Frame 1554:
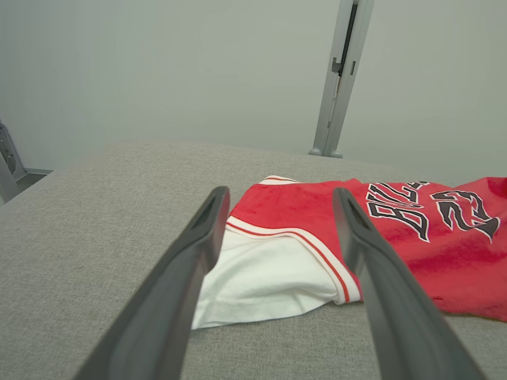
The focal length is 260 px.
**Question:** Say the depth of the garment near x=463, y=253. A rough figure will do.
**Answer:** Seen from the camera, the garment near x=463, y=253 lies at a depth of 238 millimeters.

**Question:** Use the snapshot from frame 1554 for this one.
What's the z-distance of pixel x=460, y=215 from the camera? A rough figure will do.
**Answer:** The distance from the camera to pixel x=460, y=215 is 261 millimeters.

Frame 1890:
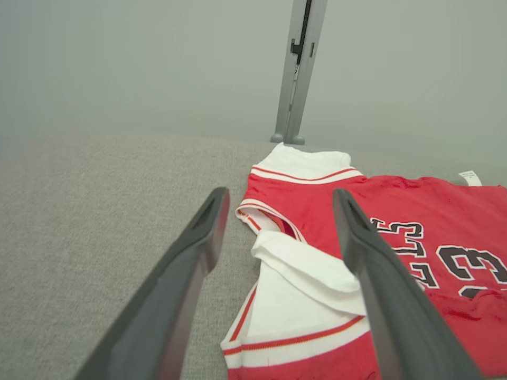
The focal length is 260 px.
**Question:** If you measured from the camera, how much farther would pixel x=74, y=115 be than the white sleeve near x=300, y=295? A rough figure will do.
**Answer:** The camera's distance to pixel x=74, y=115 is greater than its distance to the white sleeve near x=300, y=295 by 524 millimeters.

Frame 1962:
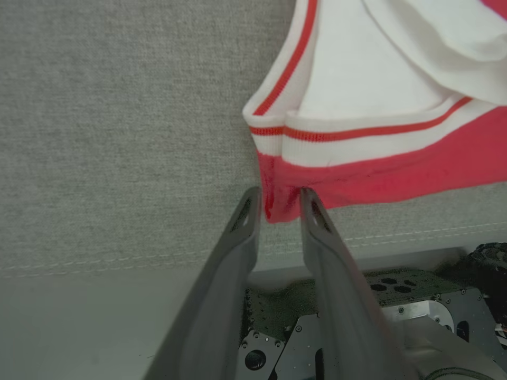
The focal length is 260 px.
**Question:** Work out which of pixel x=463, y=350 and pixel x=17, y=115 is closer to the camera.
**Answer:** In the depth comparison of pixel x=463, y=350 and pixel x=17, y=115, the closer one is pixel x=17, y=115.

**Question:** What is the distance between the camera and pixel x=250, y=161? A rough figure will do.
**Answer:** From where the picture was taken, pixel x=250, y=161 is about 124 millimeters away.

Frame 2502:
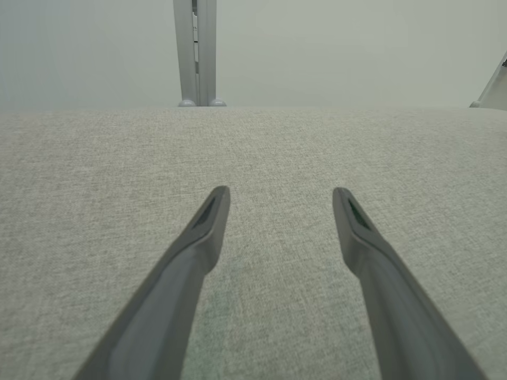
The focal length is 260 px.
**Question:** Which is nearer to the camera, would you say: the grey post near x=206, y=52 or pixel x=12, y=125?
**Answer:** Between the grey post near x=206, y=52 and pixel x=12, y=125, the lens is nearest to pixel x=12, y=125.

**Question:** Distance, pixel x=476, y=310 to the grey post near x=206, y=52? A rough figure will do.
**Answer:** The segment joining pixel x=476, y=310 and the grey post near x=206, y=52 has a length of 584 millimeters.

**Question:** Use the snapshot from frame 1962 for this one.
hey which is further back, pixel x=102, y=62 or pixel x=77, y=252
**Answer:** Between pixel x=102, y=62 and pixel x=77, y=252, the more distant from the lens is pixel x=77, y=252.

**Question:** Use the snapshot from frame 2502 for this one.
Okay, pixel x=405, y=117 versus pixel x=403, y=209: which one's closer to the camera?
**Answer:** The nearer to the camera, of pixel x=405, y=117 and pixel x=403, y=209, is pixel x=403, y=209.

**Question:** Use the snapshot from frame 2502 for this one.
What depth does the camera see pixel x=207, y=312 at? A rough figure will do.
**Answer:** Along the camera's viewing axis, pixel x=207, y=312 is 109 millimeters out.

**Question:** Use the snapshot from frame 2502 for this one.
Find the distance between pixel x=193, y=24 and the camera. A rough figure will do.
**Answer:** The depth at pixel x=193, y=24 is 500 millimeters.

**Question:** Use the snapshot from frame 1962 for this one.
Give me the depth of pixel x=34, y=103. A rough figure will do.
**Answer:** Pixel x=34, y=103 has a depth from the camera of 110 millimeters.

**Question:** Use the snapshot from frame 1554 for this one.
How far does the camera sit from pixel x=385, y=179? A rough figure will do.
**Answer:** In camera coordinates, pixel x=385, y=179 has a depth of 399 millimeters.

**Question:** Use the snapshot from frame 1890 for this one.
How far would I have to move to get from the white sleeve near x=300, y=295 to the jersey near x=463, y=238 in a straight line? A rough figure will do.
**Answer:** distance from the white sleeve near x=300, y=295 to the jersey near x=463, y=238 is roughly 231 millimeters

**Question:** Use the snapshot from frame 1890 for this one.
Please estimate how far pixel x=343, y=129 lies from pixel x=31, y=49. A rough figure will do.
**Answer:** Pixel x=343, y=129 and pixel x=31, y=49 sit about 854 millimeters from each other.

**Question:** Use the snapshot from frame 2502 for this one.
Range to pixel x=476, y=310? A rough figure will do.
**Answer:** From where the picture was taken, pixel x=476, y=310 is about 116 millimeters away.

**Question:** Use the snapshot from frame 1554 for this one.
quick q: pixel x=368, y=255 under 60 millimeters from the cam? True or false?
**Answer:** False

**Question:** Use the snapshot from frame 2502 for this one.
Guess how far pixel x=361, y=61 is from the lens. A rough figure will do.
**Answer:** Seen from the camera, pixel x=361, y=61 lies at a depth of 638 millimeters.

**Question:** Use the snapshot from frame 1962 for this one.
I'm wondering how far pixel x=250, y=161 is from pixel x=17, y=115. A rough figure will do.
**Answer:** The straight-line distance between pixel x=17, y=115 and pixel x=250, y=161 is 100 millimeters.

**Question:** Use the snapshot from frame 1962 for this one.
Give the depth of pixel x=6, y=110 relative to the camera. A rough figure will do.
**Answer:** The distance between the camera and pixel x=6, y=110 comes out to 110 millimeters.

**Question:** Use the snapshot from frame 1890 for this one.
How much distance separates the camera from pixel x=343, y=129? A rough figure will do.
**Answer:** From where the picture was taken, pixel x=343, y=129 is about 790 millimeters away.

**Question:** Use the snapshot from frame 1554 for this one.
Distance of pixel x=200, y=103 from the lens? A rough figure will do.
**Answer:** Looking through the camera, pixel x=200, y=103 is about 758 millimeters away.

